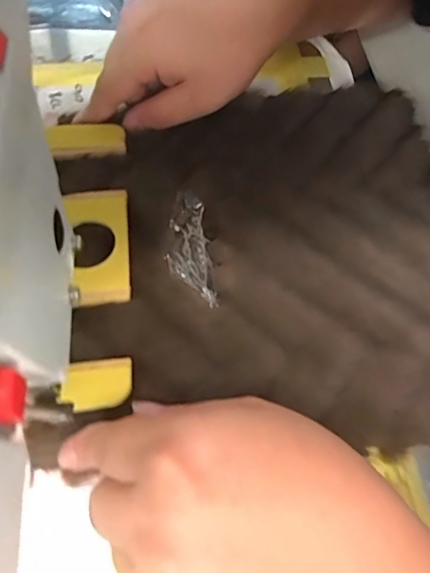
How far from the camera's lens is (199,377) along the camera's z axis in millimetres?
256

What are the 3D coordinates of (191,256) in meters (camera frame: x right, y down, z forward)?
(-0.015, -0.019, 0.293)

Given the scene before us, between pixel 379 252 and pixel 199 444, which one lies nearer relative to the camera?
pixel 199 444

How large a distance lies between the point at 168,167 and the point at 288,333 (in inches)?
5.18

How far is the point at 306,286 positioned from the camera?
0.915ft

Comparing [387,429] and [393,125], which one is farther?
[393,125]

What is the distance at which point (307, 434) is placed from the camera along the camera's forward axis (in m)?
0.20

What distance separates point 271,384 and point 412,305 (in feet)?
0.31

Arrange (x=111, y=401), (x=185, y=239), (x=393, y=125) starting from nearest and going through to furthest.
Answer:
(x=111, y=401) < (x=185, y=239) < (x=393, y=125)

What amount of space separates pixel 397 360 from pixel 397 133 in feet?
0.55

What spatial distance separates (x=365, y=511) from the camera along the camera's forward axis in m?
0.18

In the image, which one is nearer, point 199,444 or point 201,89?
point 199,444

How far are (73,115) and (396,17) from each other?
0.980ft

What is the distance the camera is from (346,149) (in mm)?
314

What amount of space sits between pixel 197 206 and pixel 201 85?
0.08 m

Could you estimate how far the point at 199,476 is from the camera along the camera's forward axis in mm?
175

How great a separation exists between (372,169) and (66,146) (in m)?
0.21

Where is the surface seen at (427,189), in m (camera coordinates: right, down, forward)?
(0.145, -0.066, 0.311)

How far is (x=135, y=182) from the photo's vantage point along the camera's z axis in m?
0.30

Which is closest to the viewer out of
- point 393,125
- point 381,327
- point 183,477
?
point 183,477

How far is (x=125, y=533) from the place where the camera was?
0.616 feet

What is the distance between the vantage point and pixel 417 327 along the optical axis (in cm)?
26.8

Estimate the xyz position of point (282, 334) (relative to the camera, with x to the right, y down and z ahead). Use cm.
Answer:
(3.8, 2.6, 26.8)
